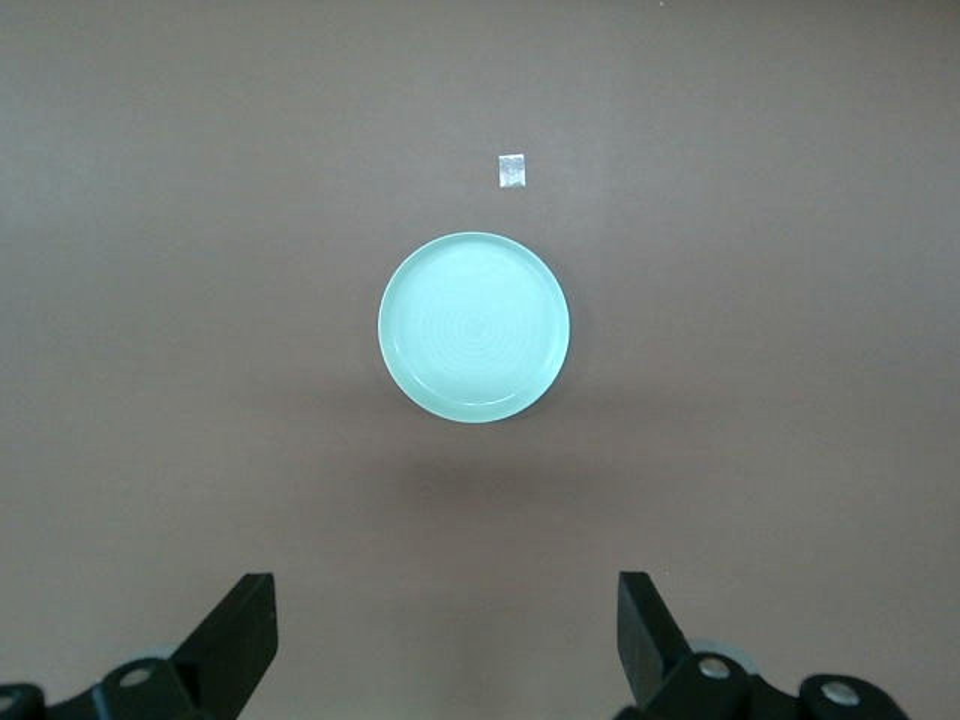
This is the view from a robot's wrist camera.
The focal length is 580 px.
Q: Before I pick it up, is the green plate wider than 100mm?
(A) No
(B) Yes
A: B
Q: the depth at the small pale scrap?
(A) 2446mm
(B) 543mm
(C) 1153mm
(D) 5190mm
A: B
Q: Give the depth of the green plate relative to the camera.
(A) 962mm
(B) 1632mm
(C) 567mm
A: C
